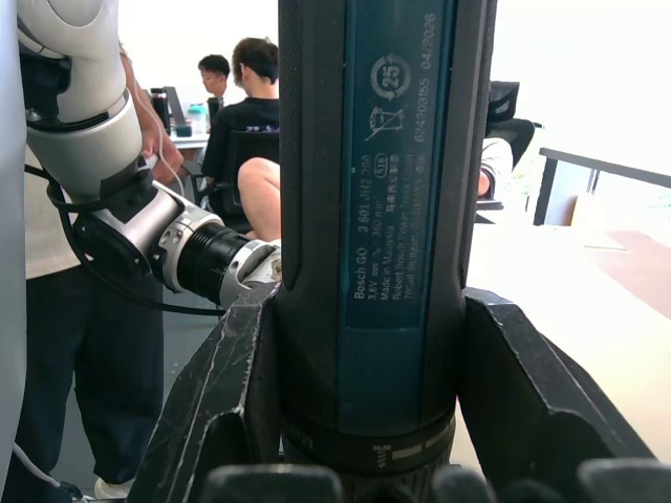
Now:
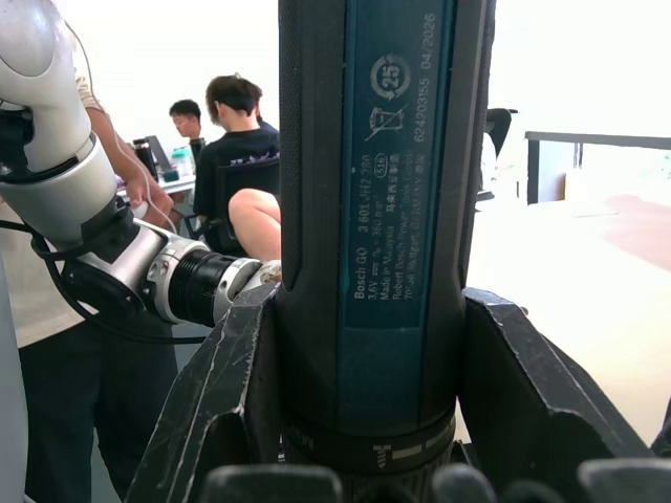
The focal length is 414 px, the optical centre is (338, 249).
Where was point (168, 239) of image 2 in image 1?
[184, 207]
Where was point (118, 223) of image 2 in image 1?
[138, 184]
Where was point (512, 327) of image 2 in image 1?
on the gripper
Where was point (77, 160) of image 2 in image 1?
[107, 116]
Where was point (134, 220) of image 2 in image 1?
[153, 183]
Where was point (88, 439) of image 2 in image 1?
[66, 382]
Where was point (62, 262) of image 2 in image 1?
[75, 214]
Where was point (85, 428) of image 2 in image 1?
[65, 370]
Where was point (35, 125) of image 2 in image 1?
[71, 75]
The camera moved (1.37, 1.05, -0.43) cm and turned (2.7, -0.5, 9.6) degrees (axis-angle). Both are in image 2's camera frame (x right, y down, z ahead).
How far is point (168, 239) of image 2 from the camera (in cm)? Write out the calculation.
Same point in image 1: (184, 207)
Lens distortion: small
Corrected for the turn = (184, 207) rotated by (-2.7, 0.5, -9.6) degrees = (185, 252)
Disparity in x = 185 - 168 = 17 px
Pixels from centre = 185 - 338 = -153 px
Depth = (focal length * move right - pixels from centre * move ahead) / disparity = (414 * 1.37 - (-153) * (-0.43)) / 17 = (567.18 - 65.79) / 17 = 501.39 / 17 = 29.5 cm
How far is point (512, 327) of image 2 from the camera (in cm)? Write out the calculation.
Same point in image 1: it moves with the camera, so can't triangulate
Depth by eye: about 6.8 cm
